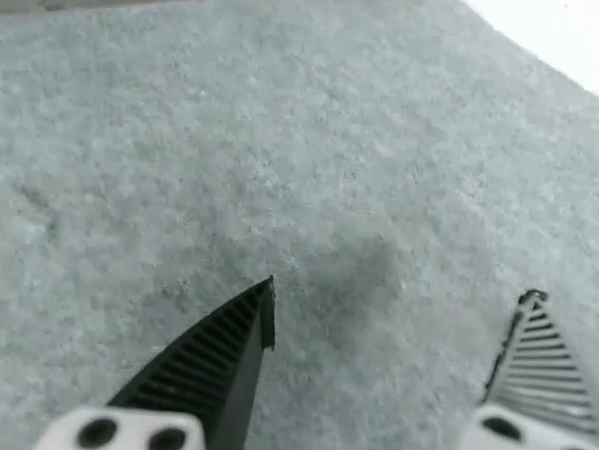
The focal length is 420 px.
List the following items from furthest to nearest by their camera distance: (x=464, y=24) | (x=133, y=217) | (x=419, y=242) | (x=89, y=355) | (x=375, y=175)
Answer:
(x=464, y=24) → (x=375, y=175) → (x=419, y=242) → (x=133, y=217) → (x=89, y=355)

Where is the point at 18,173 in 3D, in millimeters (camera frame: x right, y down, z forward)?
(-130, -23, 195)

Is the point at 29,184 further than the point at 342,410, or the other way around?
the point at 29,184

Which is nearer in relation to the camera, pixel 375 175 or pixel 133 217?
pixel 133 217

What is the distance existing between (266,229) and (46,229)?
0.310 ft

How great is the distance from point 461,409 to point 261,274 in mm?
97

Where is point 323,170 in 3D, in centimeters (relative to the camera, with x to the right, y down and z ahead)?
(1.3, -3.1, 23.8)

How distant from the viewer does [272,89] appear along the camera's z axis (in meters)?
0.28

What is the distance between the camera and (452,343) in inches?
7.18

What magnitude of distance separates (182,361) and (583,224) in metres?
0.25

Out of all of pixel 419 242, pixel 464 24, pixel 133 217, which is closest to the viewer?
pixel 133 217

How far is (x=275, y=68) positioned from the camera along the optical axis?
293 mm

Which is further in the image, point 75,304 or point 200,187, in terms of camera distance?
point 200,187

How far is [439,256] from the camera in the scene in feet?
0.70

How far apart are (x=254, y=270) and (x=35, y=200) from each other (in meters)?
0.10

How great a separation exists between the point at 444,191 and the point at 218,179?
0.422 feet

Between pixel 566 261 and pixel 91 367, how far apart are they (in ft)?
0.77

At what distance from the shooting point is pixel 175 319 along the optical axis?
16.6 centimetres

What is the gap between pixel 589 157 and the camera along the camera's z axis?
0.30 meters

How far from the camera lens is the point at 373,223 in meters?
0.22

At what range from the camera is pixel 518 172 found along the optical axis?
27.1 centimetres

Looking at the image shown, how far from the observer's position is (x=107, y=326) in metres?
0.16

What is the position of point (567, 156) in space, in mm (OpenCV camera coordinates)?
(187, -48, 296)
